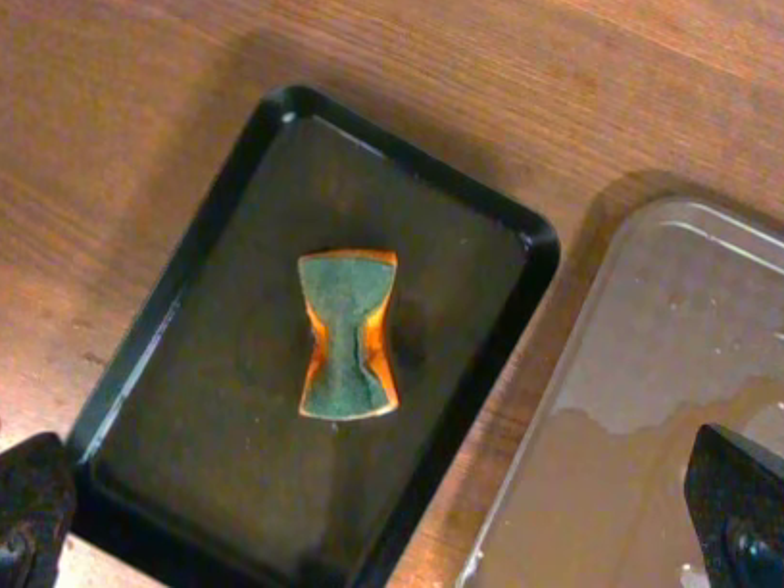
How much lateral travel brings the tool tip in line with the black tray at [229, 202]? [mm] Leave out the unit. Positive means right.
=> -94
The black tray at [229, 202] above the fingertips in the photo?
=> yes
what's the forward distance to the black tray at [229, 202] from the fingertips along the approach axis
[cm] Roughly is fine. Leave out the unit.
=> 28
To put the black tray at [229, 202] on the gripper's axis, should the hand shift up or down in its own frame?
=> down
